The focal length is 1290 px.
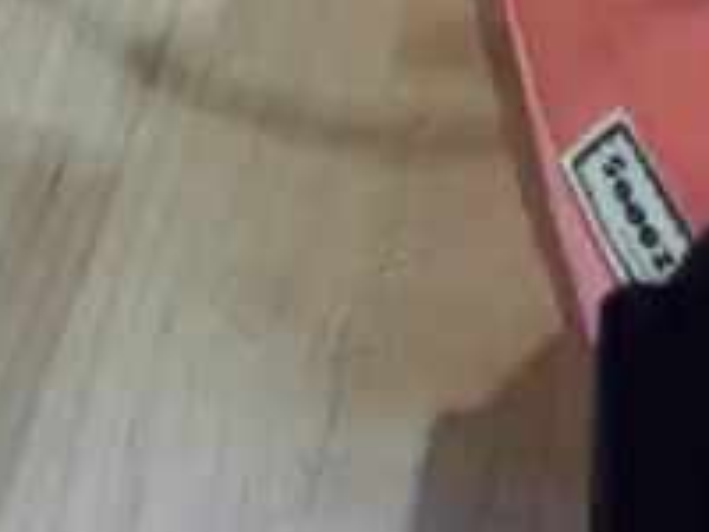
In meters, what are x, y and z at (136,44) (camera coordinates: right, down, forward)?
(-0.044, -0.046, 0.272)

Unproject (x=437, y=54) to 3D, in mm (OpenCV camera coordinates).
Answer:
(18, -45, 277)

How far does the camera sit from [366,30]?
27.7 centimetres

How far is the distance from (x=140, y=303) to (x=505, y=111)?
0.08 metres

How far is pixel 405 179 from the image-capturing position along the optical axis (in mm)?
267

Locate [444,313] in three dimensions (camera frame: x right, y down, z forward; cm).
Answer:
(1.8, 0.9, 25.8)

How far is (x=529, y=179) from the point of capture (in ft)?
0.88

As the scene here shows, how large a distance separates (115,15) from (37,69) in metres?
0.02

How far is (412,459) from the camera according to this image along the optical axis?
249 millimetres

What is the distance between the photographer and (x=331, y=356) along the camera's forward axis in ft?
0.83

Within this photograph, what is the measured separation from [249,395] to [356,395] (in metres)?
0.02

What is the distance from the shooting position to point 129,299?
0.26m

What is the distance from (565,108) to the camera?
225 millimetres

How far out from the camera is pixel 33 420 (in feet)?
0.81

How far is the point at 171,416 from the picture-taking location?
0.25 metres
